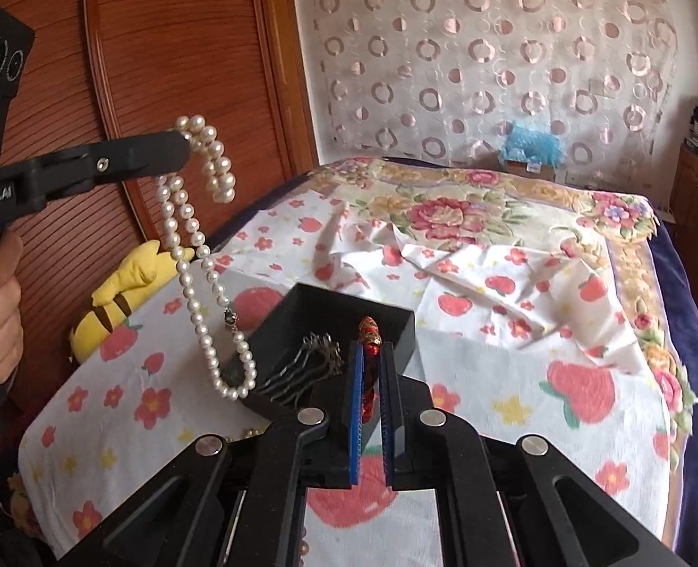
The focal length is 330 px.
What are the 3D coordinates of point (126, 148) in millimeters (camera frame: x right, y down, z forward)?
(-90, -52, 101)

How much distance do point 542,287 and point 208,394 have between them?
711 millimetres

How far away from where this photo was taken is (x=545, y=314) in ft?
2.05

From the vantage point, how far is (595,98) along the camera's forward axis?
1176 mm

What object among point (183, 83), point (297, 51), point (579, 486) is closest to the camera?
point (579, 486)

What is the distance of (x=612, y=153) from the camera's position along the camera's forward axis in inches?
50.43

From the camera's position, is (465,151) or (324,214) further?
(465,151)

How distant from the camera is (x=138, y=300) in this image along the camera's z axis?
0.62 meters

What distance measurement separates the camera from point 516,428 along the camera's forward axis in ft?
0.74

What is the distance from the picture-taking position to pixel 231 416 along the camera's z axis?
0.28m

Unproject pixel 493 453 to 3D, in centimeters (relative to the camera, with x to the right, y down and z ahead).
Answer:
(3.5, 4.3, 6.8)

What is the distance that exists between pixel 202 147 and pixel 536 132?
1955mm

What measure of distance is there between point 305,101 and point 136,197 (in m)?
1.66

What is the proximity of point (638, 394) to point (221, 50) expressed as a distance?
135.4 cm

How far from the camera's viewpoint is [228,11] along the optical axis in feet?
2.66

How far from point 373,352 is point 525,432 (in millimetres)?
199

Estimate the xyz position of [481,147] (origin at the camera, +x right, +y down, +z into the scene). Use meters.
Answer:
(0.798, -0.828, 1.751)

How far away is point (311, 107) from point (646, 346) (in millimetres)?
2344

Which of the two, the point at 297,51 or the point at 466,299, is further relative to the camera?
the point at 297,51

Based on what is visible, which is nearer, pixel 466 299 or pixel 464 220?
pixel 466 299

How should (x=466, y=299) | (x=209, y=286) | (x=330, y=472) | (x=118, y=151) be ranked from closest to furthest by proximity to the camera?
(x=330, y=472) → (x=118, y=151) → (x=209, y=286) → (x=466, y=299)

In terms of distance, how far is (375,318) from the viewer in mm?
298

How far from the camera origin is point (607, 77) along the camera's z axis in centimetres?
105.5
